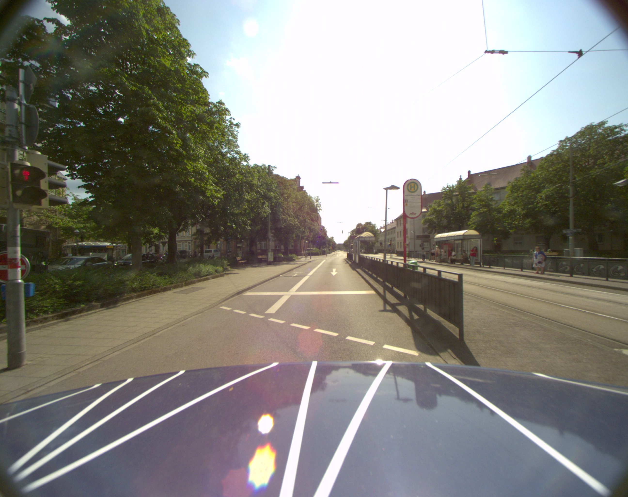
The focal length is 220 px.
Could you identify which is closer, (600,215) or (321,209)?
(600,215)

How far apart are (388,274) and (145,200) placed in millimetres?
13672

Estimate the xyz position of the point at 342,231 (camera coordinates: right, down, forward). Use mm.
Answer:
(7052, -4841, 56044)

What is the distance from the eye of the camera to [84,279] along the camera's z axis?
605cm

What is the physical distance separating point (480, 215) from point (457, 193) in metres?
17.6

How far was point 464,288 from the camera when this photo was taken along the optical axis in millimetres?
9120

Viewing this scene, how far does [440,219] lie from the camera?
44.0 m

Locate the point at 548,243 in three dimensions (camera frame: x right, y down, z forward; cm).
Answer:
(3764, -123, 3555)

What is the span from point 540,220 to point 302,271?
26.3 meters

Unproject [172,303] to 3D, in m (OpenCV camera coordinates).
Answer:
(-4.62, 1.68, 7.14)

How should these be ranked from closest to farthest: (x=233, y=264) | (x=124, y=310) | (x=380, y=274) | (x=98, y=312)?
1. (x=98, y=312)
2. (x=124, y=310)
3. (x=380, y=274)
4. (x=233, y=264)

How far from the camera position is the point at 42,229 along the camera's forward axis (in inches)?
807

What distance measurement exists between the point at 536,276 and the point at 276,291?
45.7 feet

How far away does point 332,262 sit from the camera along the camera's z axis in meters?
28.4

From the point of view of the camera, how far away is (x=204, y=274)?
1083 cm

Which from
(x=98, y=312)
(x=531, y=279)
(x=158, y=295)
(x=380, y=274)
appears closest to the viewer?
(x=98, y=312)

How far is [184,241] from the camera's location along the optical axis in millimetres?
55640

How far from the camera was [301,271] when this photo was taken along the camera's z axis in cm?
1803

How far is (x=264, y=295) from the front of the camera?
8.53m

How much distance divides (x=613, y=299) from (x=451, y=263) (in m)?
14.7

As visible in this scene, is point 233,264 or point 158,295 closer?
point 158,295

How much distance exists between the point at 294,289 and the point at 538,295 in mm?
8850

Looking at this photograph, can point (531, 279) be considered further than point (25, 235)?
Yes
